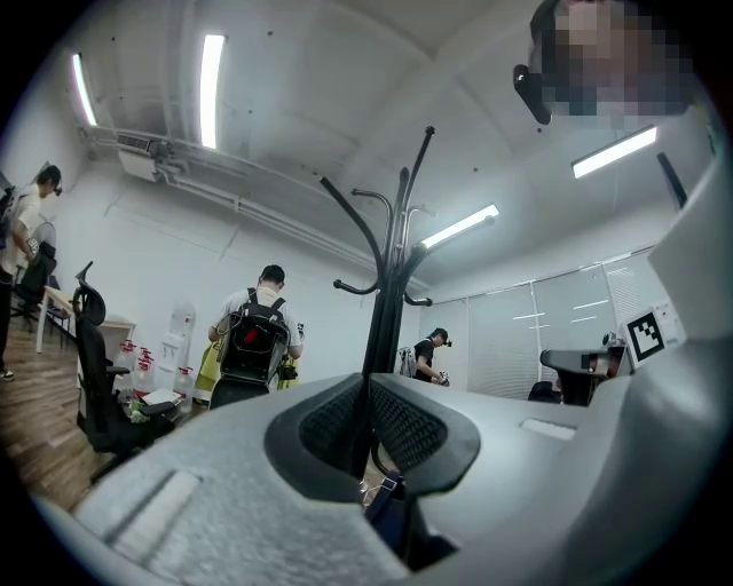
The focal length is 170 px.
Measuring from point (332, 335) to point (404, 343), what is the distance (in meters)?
1.561

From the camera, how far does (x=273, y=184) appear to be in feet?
8.081

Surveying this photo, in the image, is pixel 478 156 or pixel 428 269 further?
pixel 428 269

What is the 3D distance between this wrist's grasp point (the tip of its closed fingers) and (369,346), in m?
0.196

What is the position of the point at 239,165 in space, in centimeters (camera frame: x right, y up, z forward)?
(-198.2, 194.9, 198.5)

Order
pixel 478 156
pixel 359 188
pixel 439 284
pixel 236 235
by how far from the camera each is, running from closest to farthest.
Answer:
pixel 478 156
pixel 236 235
pixel 359 188
pixel 439 284

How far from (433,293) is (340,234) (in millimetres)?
2380

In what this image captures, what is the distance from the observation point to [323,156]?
2.311 metres

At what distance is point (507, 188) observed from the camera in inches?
83.05

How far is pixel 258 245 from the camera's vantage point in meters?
2.520

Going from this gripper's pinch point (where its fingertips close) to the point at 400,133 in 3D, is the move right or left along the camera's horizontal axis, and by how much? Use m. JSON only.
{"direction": "right", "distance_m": 0.447}

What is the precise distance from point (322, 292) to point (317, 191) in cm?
163.2

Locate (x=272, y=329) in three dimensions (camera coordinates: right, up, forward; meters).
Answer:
(-0.553, -0.229, 0.923)

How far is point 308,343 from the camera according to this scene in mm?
2634

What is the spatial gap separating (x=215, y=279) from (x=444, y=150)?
3791mm

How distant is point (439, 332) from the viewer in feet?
7.103

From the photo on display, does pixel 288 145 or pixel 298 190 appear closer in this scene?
pixel 288 145

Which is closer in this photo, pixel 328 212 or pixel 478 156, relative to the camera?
pixel 478 156

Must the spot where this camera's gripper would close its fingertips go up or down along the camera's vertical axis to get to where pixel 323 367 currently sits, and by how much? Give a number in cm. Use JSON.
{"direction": "down", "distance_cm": 123.5}

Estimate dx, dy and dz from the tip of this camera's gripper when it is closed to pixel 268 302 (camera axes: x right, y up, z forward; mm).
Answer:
(-638, -30, 910)

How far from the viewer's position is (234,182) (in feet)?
7.092

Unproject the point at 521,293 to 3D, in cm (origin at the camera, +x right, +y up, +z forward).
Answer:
(248.7, -6.1, 223.8)

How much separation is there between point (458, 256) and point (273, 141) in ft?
13.130

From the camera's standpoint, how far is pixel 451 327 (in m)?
3.090

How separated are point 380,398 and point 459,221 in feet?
8.038

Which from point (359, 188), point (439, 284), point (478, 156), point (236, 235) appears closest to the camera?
point (478, 156)

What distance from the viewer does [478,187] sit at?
7.536ft
